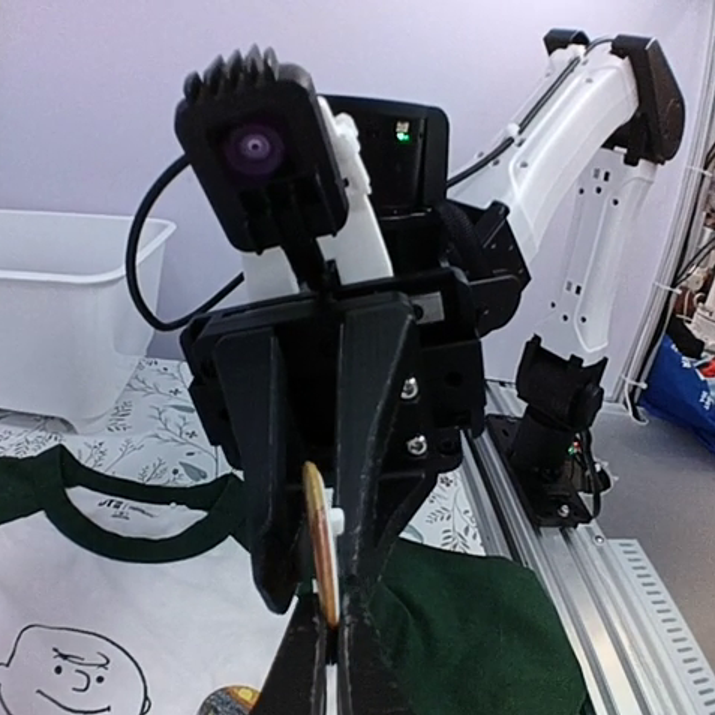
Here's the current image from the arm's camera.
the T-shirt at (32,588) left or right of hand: Left.
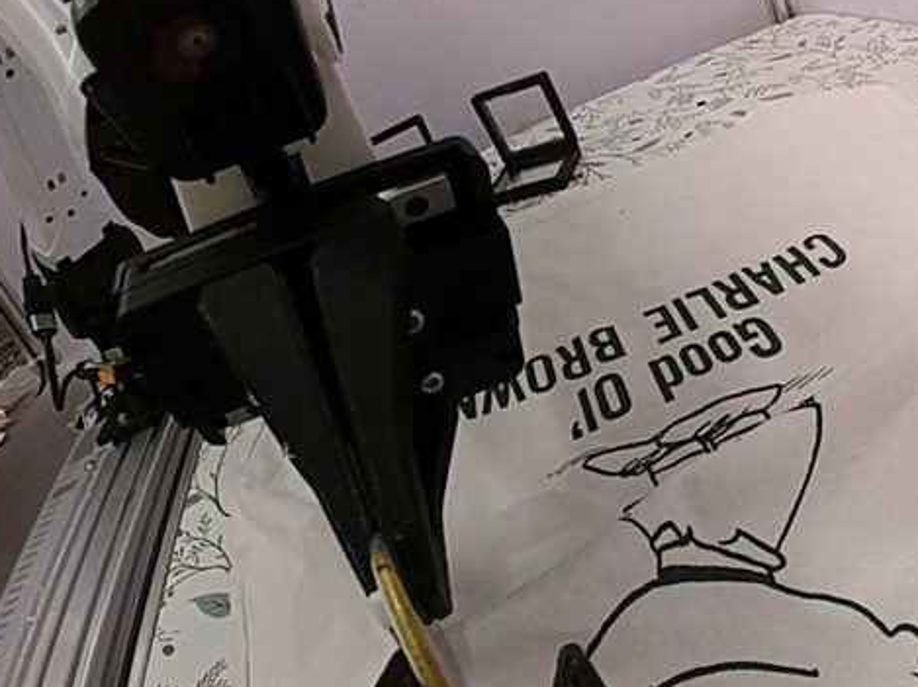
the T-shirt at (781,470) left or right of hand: Right.
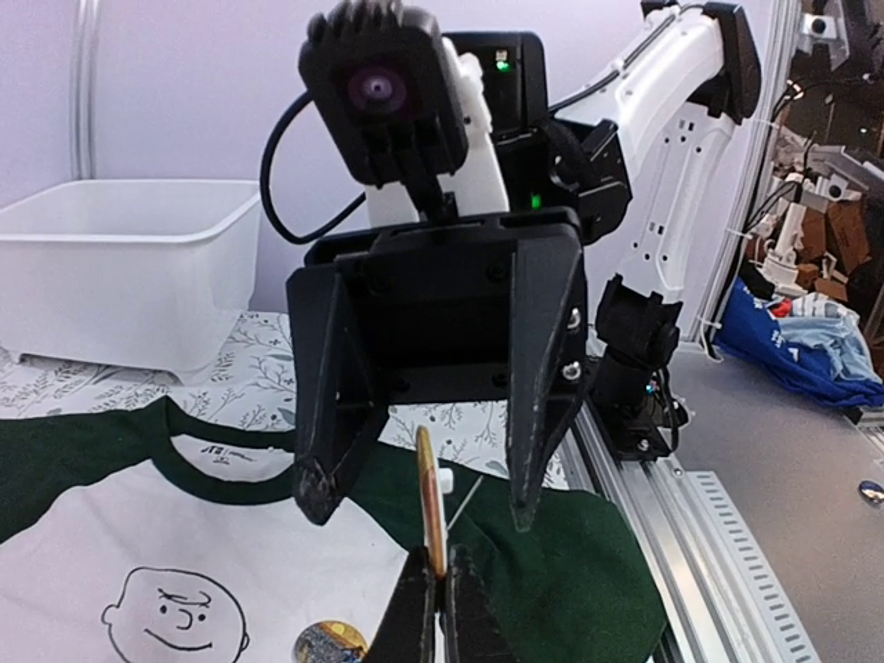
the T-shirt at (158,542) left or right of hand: Left.
